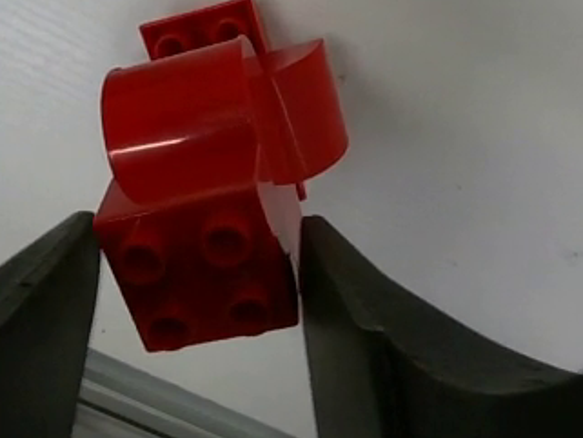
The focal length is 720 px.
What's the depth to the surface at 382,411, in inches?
Around 2.8 in.
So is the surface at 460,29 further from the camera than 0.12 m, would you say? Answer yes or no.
Yes.
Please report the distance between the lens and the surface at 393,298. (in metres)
Around 0.101 m.
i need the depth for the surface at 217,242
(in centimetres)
Around 12.6 cm.
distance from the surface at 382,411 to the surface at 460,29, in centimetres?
Around 15.9 cm.
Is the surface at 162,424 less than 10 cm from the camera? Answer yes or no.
No.
